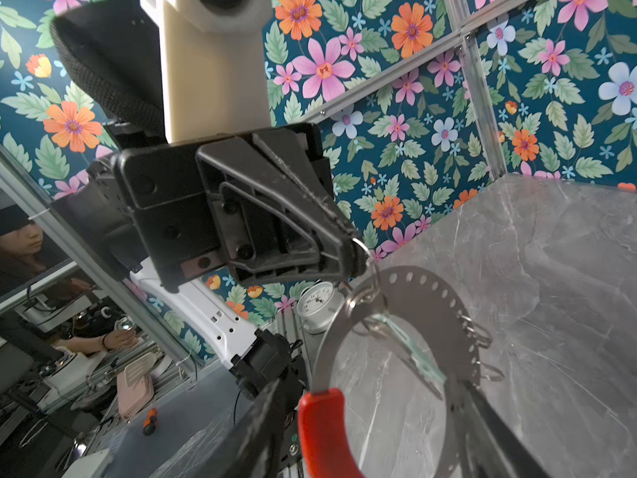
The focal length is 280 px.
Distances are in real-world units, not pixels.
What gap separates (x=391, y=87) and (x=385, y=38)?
0.107 m

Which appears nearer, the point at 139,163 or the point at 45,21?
the point at 139,163

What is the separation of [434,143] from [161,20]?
0.802 metres

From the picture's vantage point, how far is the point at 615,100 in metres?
0.442

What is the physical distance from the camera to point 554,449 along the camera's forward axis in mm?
270

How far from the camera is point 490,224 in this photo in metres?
0.619

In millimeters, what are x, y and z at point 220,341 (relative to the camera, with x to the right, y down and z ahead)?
(-142, 144, 463)

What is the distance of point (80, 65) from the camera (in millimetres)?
176

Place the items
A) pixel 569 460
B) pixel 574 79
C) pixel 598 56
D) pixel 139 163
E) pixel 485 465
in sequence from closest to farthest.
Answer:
1. pixel 485 465
2. pixel 139 163
3. pixel 569 460
4. pixel 598 56
5. pixel 574 79

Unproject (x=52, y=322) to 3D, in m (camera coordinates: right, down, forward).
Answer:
(-0.634, 0.189, 0.826)

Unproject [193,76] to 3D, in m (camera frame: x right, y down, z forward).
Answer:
(-0.052, -0.065, 0.131)

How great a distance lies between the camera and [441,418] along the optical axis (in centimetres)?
7.6

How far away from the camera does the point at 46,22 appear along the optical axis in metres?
0.600

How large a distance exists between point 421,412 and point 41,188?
81.5 cm

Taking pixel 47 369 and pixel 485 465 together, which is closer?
pixel 485 465

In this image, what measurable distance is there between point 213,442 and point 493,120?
37.08 inches

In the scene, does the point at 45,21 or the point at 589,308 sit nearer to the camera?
the point at 589,308

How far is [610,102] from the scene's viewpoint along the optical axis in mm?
452

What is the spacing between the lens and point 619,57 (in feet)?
1.341

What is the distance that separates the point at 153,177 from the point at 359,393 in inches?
17.94

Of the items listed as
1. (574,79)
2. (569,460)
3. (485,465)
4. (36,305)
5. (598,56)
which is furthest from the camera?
(36,305)

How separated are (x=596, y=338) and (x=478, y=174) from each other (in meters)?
0.623

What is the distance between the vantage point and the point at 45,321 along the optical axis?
0.821 meters
